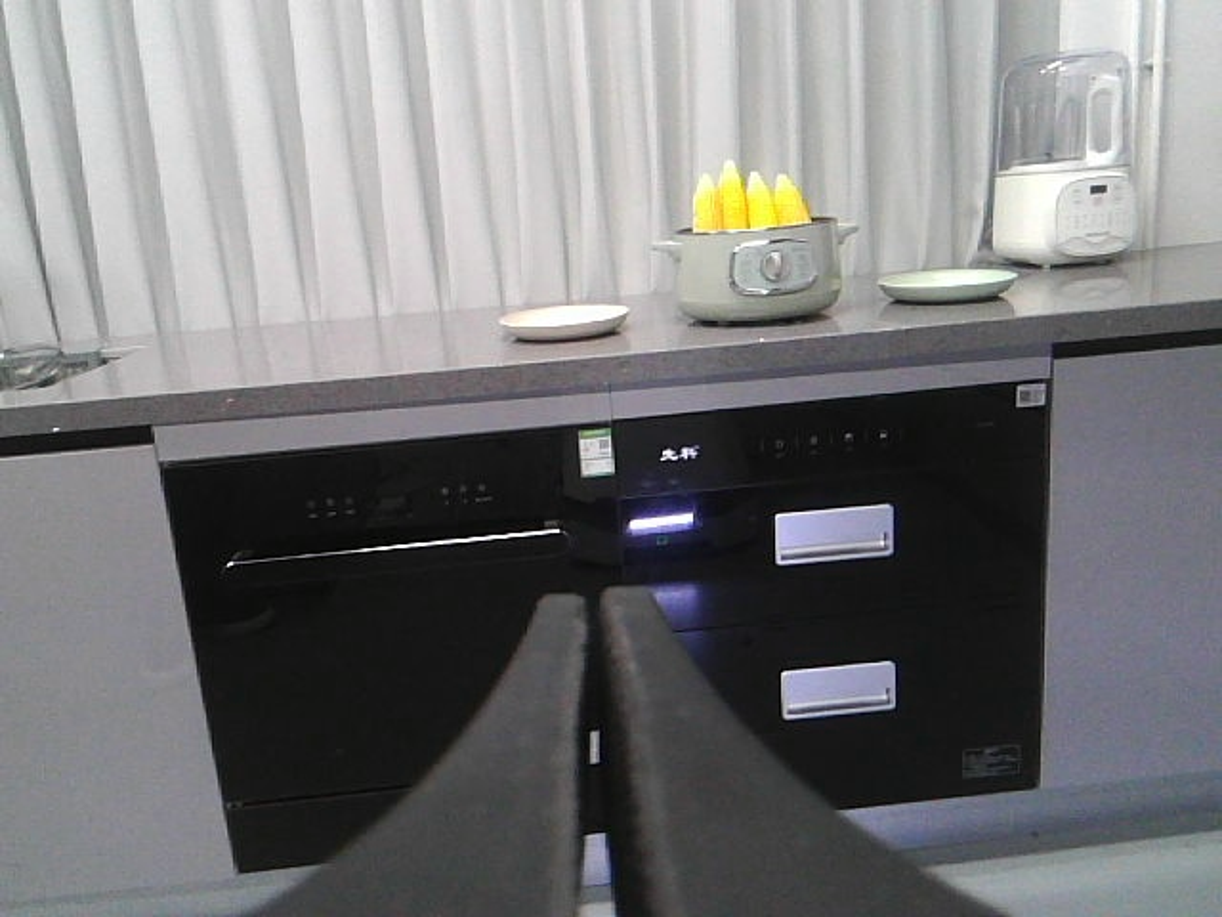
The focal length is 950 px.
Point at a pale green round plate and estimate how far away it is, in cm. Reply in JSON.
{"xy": [949, 285], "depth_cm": 137.8}
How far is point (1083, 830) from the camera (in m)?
1.430
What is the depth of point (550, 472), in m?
1.254
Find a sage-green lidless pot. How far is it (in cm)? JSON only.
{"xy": [755, 277], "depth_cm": 128.4}
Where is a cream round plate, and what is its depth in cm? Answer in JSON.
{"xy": [564, 321], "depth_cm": 146.2}
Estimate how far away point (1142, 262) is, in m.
1.651
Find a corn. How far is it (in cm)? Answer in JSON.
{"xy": [757, 201], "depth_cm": 145.6}
